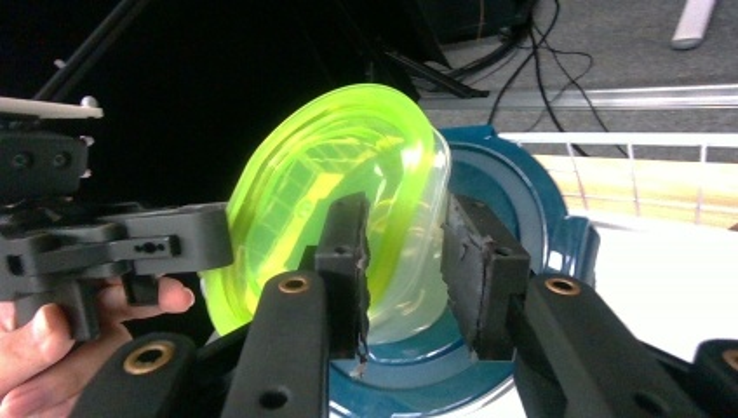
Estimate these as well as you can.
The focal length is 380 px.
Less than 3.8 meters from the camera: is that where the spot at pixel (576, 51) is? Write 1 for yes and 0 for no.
1
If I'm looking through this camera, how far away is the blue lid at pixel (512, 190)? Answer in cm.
It's 17 centimeters away.
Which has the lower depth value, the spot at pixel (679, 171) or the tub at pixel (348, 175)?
The tub at pixel (348, 175) is the nearer one.
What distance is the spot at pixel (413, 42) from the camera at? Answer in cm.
Roughly 156 centimeters.
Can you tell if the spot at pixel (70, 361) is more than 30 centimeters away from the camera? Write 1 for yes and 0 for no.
0
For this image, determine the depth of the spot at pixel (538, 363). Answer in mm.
The spot at pixel (538, 363) sits about 66 millimeters away.
